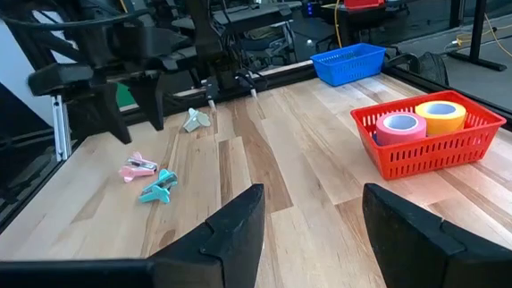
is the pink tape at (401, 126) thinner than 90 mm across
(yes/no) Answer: Yes.
